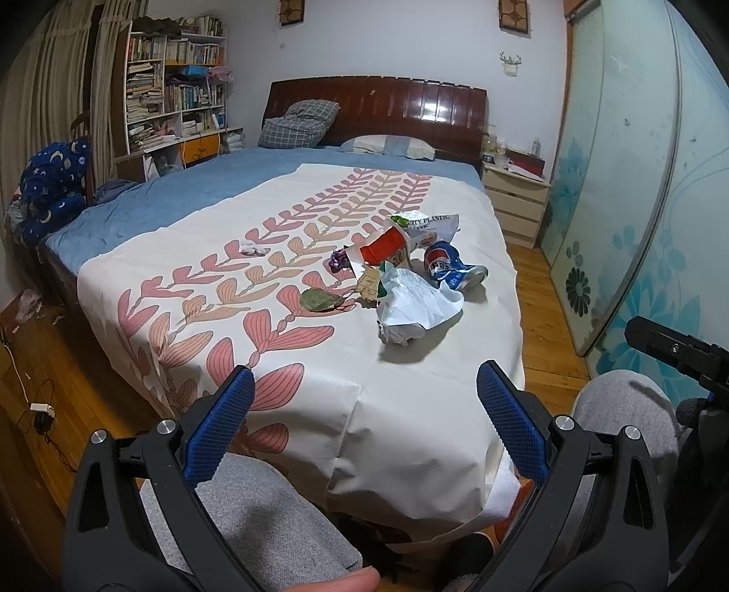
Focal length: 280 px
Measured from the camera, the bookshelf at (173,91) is 1514 mm away.
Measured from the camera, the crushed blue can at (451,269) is 401 mm away.
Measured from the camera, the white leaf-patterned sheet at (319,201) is 816 mm away.
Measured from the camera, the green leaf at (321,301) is 358 mm away.
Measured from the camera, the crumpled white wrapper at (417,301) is 310 mm away.
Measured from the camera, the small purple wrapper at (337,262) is 475 mm away.
